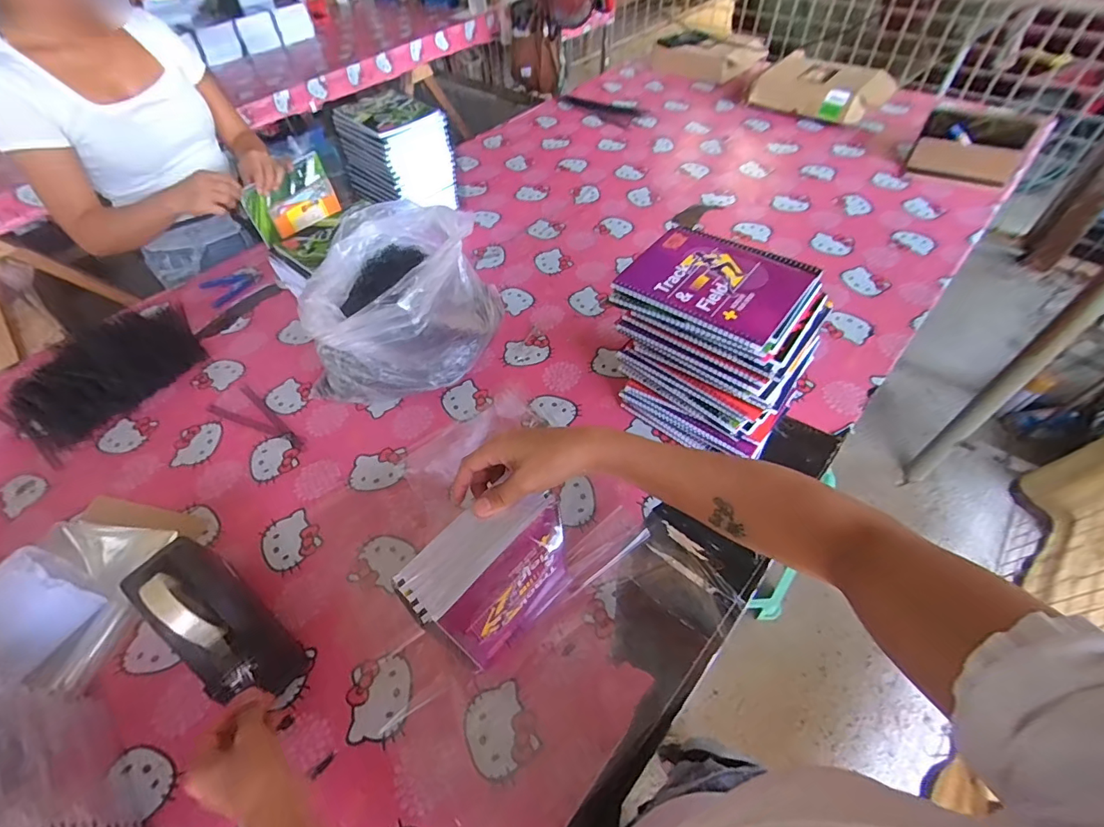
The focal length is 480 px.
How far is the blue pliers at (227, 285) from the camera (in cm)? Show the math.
Edges: (212, 303), (262, 277)
Physical size parallel to the image plane ≈ 12.0 cm
Size in the image = √((262 − 212)² + (303 − 277)²) = 56 px
Depth = focal length × physical size ÷ size in the image = 480 × 12.0 ÷ 56 = 102.9 cm
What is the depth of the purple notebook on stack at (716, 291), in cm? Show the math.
Edges: (649, 247), (796, 317)
Physical size parallel to the image plane ≈ 19.8 cm
Size in the image = √((796 − 649)² + (317 − 247)²) = 163 px
Depth = focal length × physical size ÷ size in the image = 480 × 19.8 ÷ 163 = 58.3 cm
